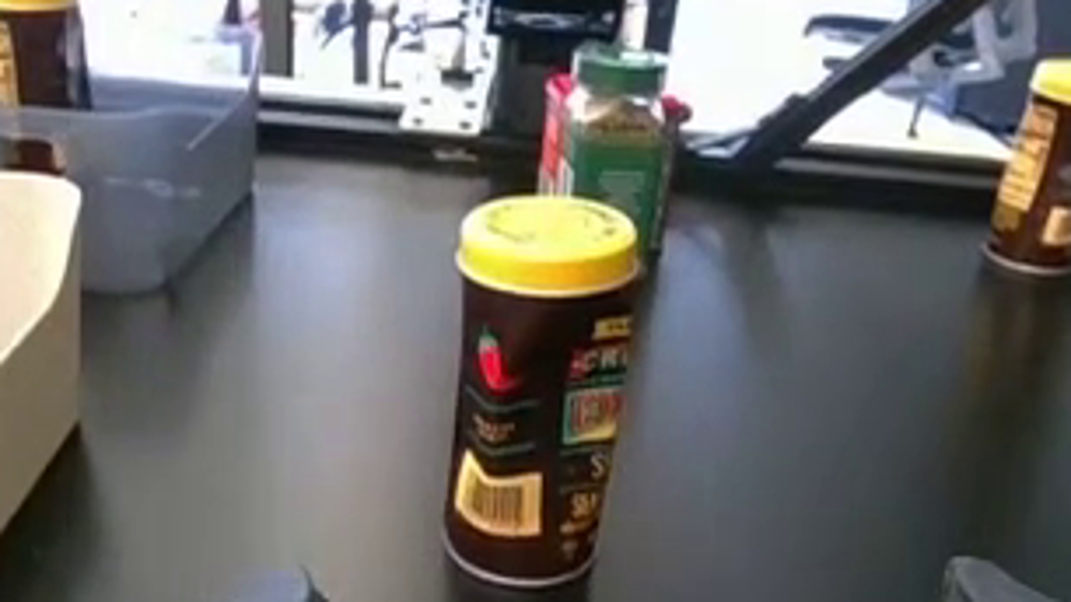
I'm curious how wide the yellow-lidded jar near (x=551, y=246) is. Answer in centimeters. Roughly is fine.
5

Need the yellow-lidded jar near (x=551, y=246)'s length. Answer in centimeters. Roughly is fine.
12

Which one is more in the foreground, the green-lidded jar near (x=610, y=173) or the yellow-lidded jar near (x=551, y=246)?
yellow-lidded jar

